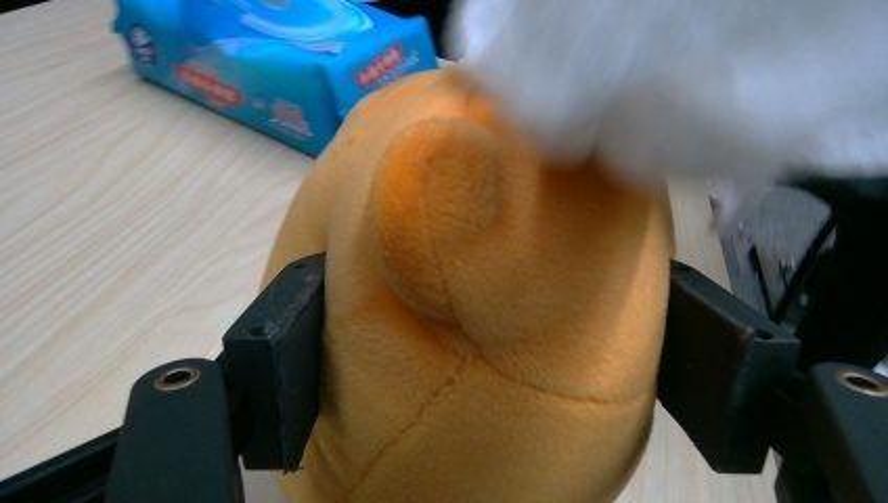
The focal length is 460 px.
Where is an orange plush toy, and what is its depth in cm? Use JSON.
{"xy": [497, 254], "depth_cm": 6.7}
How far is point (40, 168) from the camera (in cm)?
25.4
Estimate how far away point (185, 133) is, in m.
0.294
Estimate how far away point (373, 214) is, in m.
0.070
